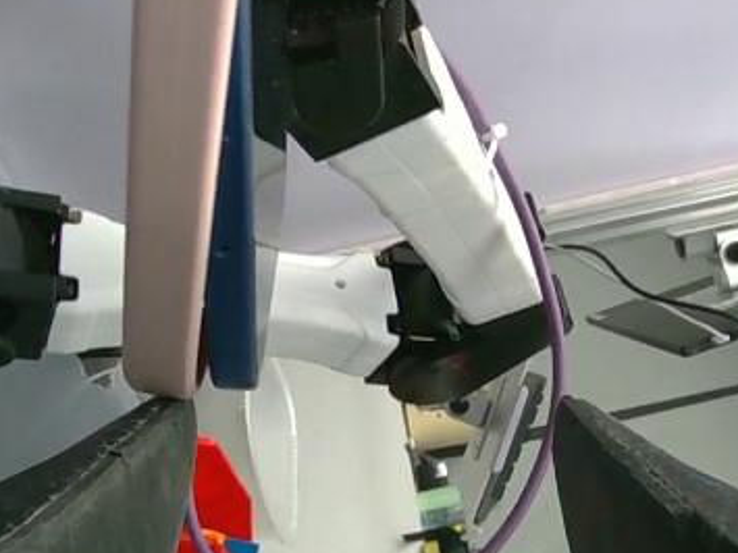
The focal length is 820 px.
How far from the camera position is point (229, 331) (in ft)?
0.428

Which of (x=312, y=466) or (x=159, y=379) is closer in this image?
(x=159, y=379)

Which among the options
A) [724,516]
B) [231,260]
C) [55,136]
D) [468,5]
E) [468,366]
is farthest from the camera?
[55,136]

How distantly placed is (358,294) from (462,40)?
0.282 metres

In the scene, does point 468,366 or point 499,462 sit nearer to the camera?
point 468,366

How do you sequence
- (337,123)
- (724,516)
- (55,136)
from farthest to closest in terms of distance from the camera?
(55,136) → (337,123) → (724,516)

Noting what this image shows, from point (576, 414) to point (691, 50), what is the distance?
0.634m

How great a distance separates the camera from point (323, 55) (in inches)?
10.86

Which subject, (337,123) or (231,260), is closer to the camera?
(231,260)

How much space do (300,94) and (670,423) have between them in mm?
2899

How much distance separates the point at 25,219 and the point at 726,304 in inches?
23.14

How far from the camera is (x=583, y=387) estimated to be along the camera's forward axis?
3.031 meters

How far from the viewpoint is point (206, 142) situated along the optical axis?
0.347 ft

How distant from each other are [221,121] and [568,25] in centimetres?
60.9

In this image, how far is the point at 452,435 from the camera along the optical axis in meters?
2.835

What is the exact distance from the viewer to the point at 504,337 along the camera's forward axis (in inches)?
18.42

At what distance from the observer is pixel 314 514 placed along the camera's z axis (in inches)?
98.26

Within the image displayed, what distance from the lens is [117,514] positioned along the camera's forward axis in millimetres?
104

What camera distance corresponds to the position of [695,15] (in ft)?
2.161

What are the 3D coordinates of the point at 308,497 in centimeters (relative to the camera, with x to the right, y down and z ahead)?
(-18.9, 69.7, 253.8)

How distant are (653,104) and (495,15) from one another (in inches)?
6.79

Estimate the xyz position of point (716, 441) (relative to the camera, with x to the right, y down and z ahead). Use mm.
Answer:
(1229, 585, 2828)

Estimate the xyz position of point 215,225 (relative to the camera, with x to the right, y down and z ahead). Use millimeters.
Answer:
(-22, -7, 118)
